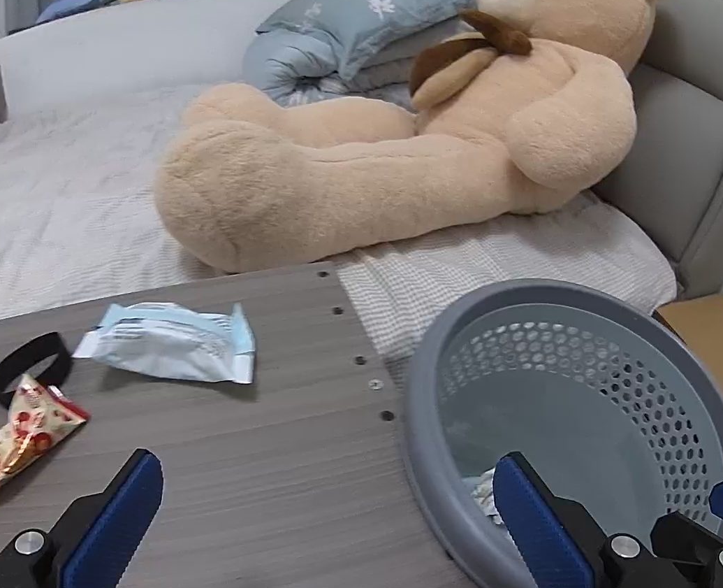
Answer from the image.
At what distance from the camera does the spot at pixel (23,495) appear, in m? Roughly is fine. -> about 0.17 m
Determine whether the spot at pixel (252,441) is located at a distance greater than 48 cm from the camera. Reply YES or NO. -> NO
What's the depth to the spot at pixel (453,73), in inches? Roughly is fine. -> about 28 in
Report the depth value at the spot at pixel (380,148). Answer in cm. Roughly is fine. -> about 56 cm
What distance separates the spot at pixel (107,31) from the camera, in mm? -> about 1220 mm
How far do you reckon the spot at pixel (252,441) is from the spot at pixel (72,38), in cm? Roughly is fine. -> about 179 cm
